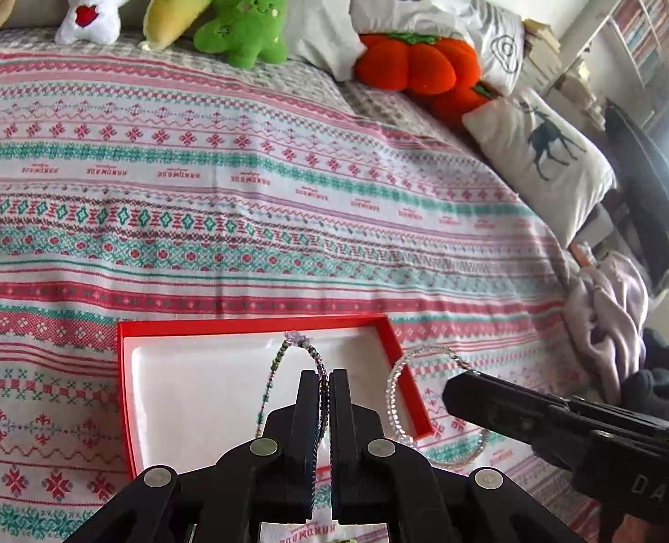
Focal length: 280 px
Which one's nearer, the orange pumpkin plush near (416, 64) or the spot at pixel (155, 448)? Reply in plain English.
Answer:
The spot at pixel (155, 448) is nearer the lens.
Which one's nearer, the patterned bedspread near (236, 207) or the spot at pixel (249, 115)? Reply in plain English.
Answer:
The patterned bedspread near (236, 207) is nearer the lens.
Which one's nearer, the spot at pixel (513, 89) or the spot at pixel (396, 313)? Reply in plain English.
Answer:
The spot at pixel (396, 313) is nearer the lens.
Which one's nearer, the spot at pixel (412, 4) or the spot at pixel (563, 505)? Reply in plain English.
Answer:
The spot at pixel (563, 505) is nearer the lens.
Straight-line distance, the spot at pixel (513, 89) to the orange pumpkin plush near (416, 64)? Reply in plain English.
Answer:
I get 20.5 inches.
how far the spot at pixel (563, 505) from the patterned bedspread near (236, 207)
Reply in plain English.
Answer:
About 20.0 inches, straight-line.
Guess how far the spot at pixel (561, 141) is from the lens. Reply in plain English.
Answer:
It's about 26.1 inches away.
